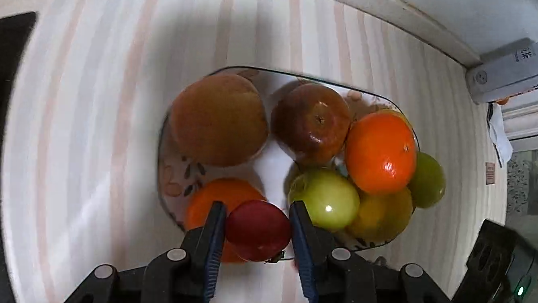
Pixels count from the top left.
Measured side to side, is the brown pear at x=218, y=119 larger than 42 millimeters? yes
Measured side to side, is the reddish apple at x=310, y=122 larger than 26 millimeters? yes
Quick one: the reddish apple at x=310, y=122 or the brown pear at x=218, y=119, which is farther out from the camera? the reddish apple
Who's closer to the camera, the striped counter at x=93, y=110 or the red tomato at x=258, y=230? the red tomato
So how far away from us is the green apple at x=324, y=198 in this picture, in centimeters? 17.6 centimeters
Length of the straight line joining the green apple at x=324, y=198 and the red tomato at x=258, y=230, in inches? 3.4 inches
